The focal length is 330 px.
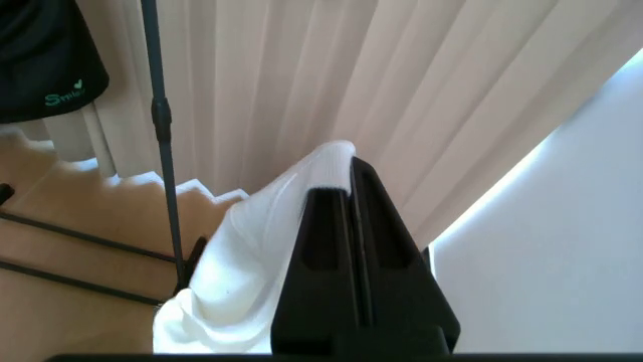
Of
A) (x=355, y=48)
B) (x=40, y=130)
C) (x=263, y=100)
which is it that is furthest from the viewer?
(x=40, y=130)

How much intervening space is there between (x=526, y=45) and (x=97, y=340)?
142.4 centimetres

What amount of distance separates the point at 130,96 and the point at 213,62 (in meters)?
0.369

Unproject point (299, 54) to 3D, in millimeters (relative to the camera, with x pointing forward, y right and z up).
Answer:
(881, -51, 337)

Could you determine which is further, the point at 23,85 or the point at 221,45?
the point at 221,45

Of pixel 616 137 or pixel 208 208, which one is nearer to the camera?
pixel 616 137

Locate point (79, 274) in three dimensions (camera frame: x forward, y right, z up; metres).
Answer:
(1.086, -0.802, -0.316)

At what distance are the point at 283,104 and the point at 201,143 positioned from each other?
0.393m

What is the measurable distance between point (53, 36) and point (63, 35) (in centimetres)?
1.9

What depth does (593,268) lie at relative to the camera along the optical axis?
690mm

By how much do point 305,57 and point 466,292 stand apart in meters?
0.905

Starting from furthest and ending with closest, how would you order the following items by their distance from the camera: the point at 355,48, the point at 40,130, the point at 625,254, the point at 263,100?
the point at 40,130, the point at 263,100, the point at 355,48, the point at 625,254

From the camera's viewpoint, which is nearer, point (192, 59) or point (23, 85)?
point (23, 85)

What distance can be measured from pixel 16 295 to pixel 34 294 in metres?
0.046

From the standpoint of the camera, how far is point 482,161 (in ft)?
3.381

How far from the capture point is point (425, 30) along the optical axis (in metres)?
0.783

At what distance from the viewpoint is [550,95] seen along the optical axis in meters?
0.828

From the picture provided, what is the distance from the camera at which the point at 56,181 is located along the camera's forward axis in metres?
1.268

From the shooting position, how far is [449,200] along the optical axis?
1188mm

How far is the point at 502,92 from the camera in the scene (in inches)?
33.46

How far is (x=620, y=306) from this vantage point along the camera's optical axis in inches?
24.45

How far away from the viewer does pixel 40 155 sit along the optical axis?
1318 millimetres

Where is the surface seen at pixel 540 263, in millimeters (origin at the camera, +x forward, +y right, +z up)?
(827, 566, -215)
